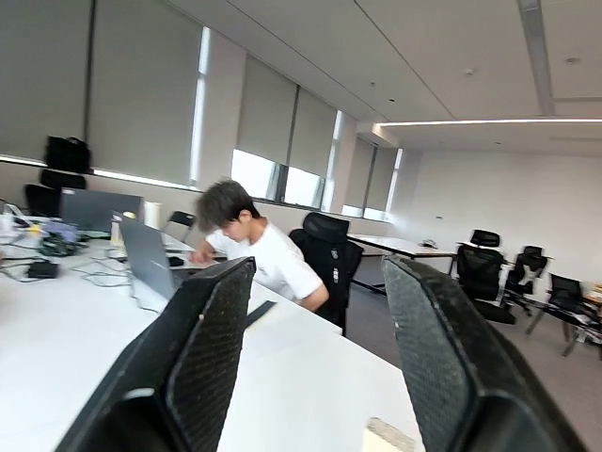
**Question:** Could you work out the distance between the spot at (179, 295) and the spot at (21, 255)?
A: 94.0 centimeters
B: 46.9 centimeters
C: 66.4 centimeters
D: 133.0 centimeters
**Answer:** D

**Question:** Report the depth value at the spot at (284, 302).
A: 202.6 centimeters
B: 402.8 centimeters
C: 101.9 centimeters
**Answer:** C

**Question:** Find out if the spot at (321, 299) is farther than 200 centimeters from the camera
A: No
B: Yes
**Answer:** A

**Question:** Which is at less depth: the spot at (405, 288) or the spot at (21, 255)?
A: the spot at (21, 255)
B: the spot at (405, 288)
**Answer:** B

